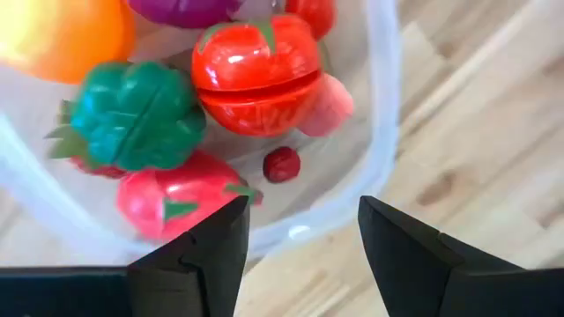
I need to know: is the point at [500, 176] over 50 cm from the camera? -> No.
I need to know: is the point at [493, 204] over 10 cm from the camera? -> Yes.
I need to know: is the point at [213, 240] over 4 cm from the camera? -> Yes.
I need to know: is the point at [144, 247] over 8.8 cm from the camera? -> Yes.
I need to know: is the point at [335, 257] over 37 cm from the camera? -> No.
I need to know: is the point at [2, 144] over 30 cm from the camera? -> No.
